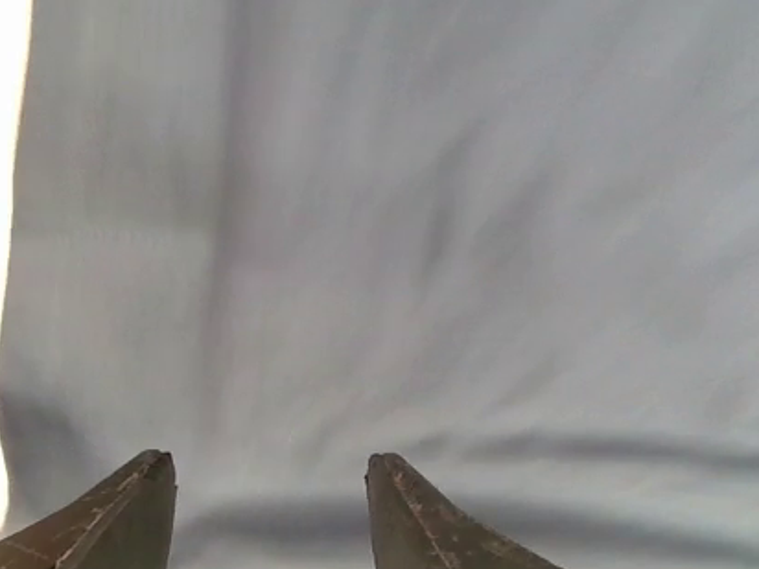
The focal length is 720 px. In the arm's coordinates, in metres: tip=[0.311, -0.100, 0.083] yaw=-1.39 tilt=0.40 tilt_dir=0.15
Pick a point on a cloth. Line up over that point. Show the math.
Cloth: pixel (509, 210)
Going straight down, the gripper lands at: (273, 322)
Offset right in the image ≈ 0.066 m
Offset up in the image ≈ 0.033 m
Image right, in the arm's axes = (cos(yaw), sin(yaw)) = (cos(-1.39), sin(-1.39)) = (0.180, -0.984)
Image up, in the arm's axes = (-sin(yaw), cos(yaw)) = (0.984, 0.180)
Move = offset right · image right + offset up · image up = 0.066 · (0.180, -0.984) + 0.033 · (0.984, 0.180) = (0.044, -0.059) m
Target = tip + move = (0.311, -0.100) + (0.044, -0.059) = (0.355, -0.159) m
Distance to move = √(0.044² + (-0.059)²) = 0.074 m
Lined up before the move (within 0.02 m)? 0.074 ≥ 0.02, so no
